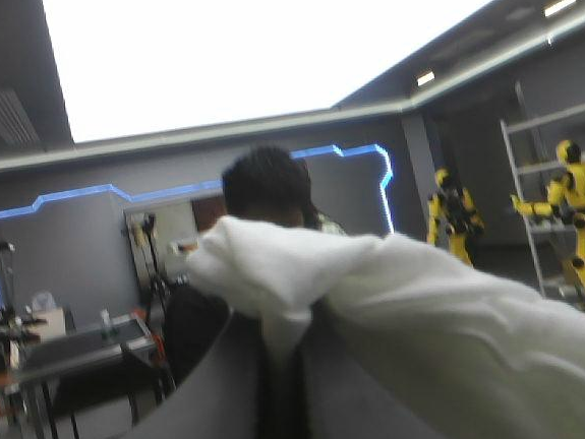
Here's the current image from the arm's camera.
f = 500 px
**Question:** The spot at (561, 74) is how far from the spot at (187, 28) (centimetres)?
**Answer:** ~374.2 cm

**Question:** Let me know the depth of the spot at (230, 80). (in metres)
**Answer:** ~4.325 m

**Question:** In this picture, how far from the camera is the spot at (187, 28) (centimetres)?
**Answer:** ~318.6 cm

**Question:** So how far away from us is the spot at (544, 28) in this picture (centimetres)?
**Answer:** ~476.6 cm

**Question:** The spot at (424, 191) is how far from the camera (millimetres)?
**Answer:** ~6274 mm

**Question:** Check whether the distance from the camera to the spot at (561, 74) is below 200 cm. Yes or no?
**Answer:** No

